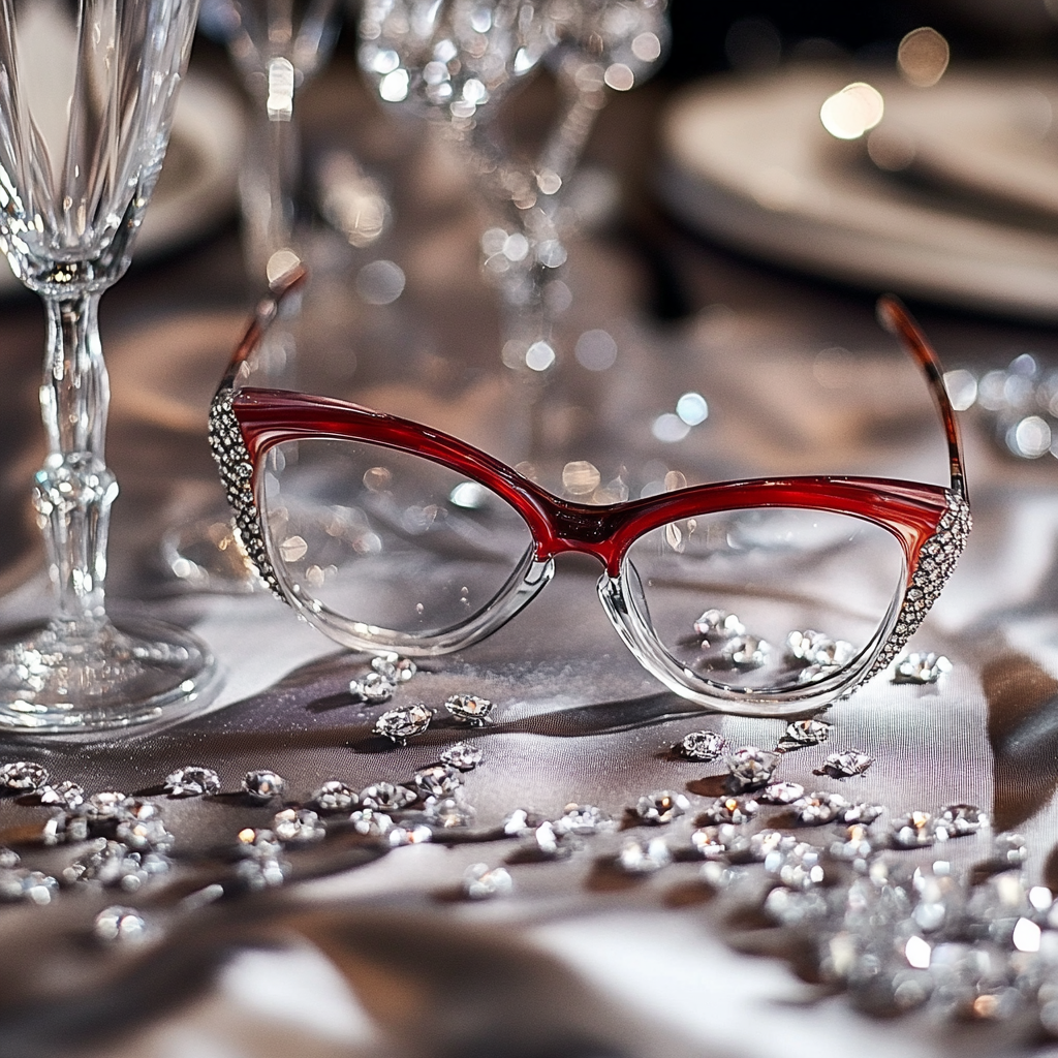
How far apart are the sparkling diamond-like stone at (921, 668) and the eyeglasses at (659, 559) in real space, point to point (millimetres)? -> A string stretched from the sparkling diamond-like stone at (921, 668) to the eyeglasses at (659, 559) would measure 53mm.
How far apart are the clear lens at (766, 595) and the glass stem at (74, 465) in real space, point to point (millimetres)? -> A string stretched from the clear lens at (766, 595) to the glass stem at (74, 465) would measure 139mm.
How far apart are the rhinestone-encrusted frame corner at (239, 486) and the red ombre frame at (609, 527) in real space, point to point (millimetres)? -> A string stretched from the rhinestone-encrusted frame corner at (239, 486) to the red ombre frame at (609, 527) would measure 68mm.
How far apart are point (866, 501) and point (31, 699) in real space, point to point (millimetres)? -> A string stretched from point (866, 501) to point (31, 699) would measure 152mm.
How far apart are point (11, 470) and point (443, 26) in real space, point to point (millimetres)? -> A string stretched from point (11, 470) to point (443, 26) would measure 138mm.
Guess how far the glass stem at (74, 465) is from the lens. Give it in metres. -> Seen from the camera, the glass stem at (74, 465) lies at a depth of 0.415m.
